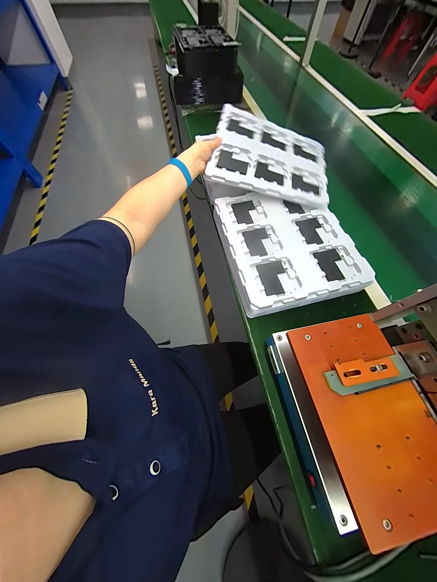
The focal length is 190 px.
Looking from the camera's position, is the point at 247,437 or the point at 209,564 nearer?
the point at 247,437

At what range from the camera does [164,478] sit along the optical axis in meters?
0.20

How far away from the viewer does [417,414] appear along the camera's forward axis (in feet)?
0.79

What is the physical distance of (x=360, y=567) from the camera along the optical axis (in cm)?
24.6

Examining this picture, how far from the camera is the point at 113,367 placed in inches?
8.42

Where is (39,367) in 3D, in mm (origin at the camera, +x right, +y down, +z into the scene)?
(-152, 65, 163)

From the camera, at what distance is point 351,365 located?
0.841ft

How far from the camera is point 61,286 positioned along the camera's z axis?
0.20 m

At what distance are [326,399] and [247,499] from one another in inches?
37.05

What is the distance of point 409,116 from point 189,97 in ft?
3.15

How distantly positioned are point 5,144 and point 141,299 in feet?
6.03

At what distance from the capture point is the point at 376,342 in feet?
0.93

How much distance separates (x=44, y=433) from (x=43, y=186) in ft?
7.69

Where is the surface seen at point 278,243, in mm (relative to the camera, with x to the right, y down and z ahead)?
(139, -110, 445)

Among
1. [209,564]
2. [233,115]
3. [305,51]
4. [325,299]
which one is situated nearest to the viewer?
[325,299]

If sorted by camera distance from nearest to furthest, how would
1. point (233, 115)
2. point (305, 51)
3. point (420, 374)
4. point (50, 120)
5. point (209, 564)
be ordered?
point (420, 374) → point (233, 115) → point (209, 564) → point (305, 51) → point (50, 120)

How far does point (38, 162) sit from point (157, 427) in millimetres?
2368

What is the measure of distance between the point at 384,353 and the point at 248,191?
1.477 feet

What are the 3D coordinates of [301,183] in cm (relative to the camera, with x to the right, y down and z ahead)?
(21.7, -28.5, 50.3)

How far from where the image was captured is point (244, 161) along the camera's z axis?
493mm

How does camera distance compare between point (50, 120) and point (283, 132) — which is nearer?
point (283, 132)

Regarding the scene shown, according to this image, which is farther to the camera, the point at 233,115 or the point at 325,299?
the point at 233,115

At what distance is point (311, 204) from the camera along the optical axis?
481 mm
